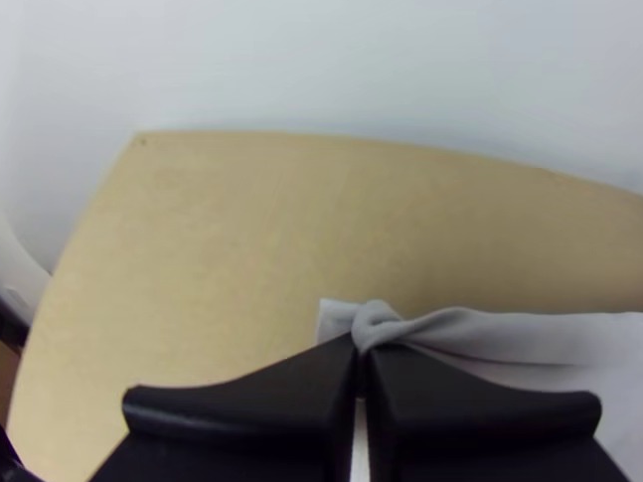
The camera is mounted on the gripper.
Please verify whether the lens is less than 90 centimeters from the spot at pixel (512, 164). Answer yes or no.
yes
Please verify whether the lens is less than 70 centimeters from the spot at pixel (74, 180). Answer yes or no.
yes
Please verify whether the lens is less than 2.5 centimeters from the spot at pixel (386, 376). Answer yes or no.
no
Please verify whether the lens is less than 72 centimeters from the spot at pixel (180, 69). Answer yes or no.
yes
